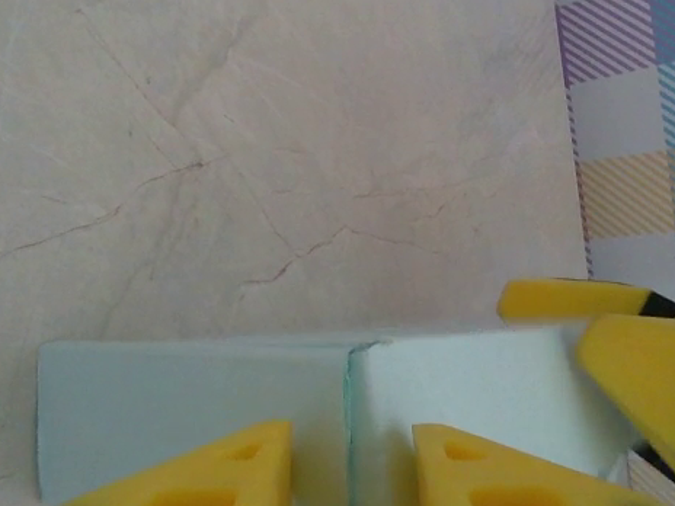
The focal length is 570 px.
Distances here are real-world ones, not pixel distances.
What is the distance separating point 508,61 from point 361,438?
415 mm

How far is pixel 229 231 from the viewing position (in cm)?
20.4

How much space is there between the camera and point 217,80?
0.204 m

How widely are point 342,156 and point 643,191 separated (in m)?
0.474

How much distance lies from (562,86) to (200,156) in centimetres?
47.0

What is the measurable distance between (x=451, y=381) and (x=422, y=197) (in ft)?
0.707

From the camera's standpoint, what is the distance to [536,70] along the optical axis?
1.629ft

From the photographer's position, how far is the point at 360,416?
0.294ft

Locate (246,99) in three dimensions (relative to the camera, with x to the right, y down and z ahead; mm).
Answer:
(-34, -58, 215)

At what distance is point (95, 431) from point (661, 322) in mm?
146

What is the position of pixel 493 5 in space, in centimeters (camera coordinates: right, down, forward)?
(11.9, -18.8, 42.5)

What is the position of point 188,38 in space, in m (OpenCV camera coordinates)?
(-0.051, -0.074, 0.194)

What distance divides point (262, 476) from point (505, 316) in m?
0.180

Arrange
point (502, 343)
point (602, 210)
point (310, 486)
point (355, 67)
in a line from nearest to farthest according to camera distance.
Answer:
point (310, 486), point (502, 343), point (355, 67), point (602, 210)

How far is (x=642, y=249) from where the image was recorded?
2.015 ft

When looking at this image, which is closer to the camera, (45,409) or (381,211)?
(45,409)

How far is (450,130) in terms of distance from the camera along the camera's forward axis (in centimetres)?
35.1

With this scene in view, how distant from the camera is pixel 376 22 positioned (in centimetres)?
29.1

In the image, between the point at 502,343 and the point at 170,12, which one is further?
the point at 170,12

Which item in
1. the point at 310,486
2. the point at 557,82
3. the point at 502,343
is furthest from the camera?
the point at 557,82

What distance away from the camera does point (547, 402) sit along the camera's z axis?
0.146 m

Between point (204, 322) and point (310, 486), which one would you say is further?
point (204, 322)

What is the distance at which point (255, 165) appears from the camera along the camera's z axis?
0.710 ft
